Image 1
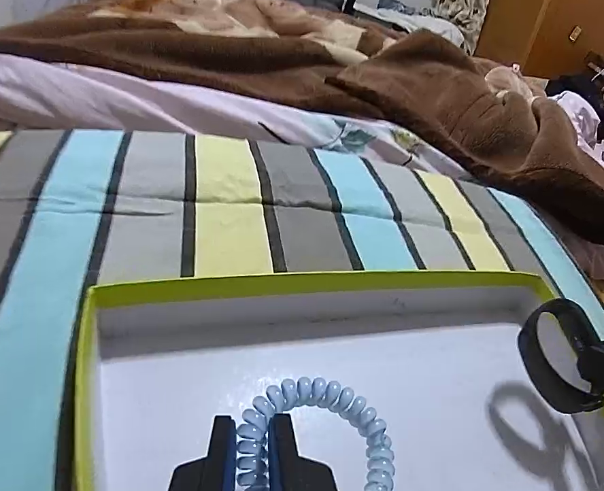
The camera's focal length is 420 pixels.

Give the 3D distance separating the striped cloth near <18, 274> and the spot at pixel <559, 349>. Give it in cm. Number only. 29.4
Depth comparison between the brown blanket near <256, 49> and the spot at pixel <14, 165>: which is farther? brown blanket near <256, 49>
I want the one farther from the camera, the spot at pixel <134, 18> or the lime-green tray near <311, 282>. spot at pixel <134, 18>
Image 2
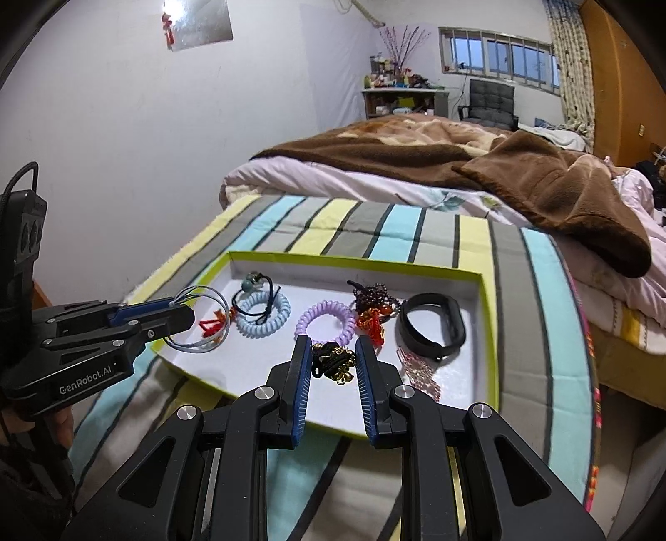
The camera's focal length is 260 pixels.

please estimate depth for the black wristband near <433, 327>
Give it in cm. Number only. 21.0
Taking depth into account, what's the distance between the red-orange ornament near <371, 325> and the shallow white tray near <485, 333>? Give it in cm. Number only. 9.4
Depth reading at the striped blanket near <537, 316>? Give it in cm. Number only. 19.2
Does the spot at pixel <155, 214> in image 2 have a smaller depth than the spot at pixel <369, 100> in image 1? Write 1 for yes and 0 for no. 0
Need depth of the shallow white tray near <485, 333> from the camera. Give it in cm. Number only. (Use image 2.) 17.3
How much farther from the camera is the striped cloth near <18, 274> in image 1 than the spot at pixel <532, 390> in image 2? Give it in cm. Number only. 4.2
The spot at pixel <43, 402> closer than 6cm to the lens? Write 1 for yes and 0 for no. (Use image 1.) 0
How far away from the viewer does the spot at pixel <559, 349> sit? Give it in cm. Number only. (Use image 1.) 19.1
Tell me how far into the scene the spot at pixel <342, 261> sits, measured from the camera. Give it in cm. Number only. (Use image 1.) 26.0
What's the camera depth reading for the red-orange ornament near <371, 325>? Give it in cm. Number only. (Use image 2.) 19.8
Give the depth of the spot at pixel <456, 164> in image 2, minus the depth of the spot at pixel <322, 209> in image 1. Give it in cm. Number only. 27.0
